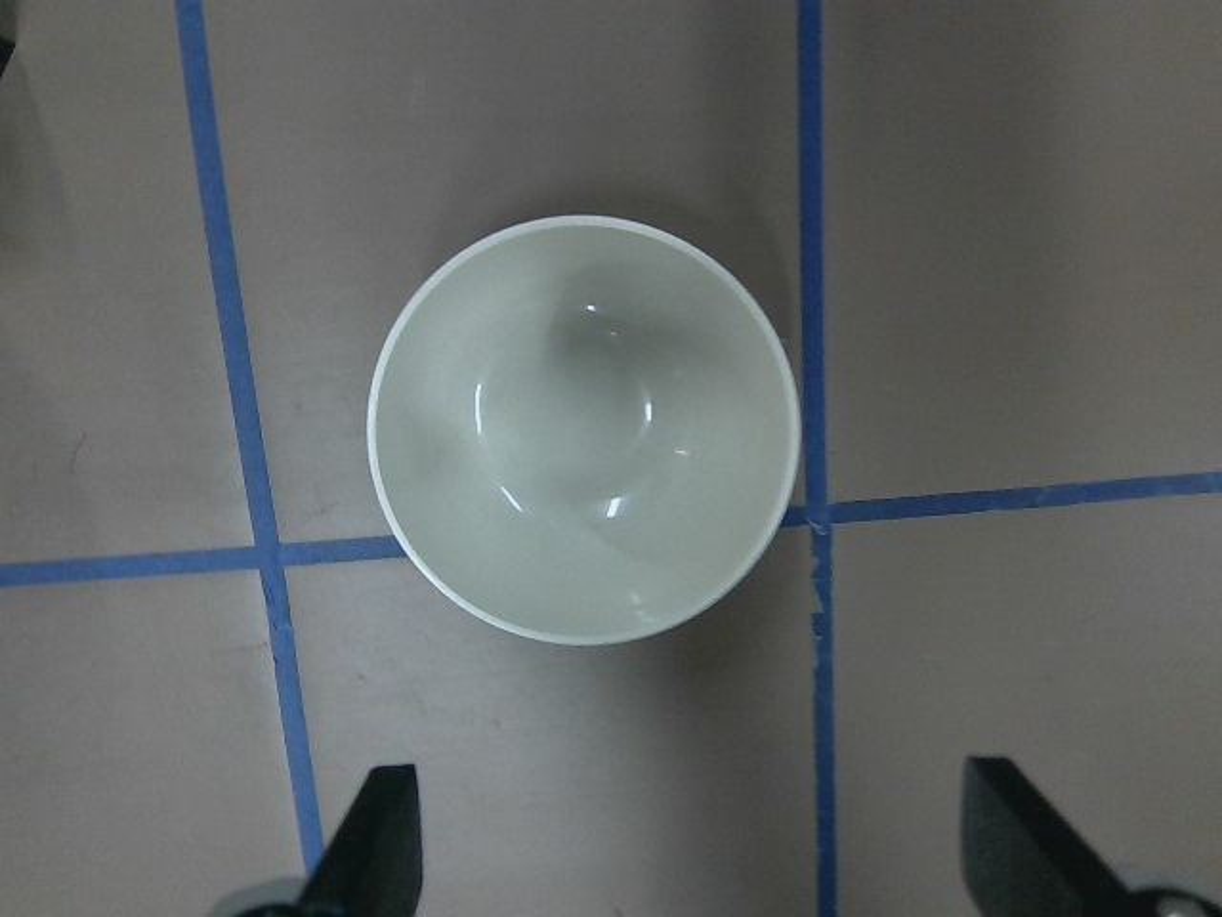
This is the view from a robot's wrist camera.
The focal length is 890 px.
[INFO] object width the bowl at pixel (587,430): 13.7 centimeters
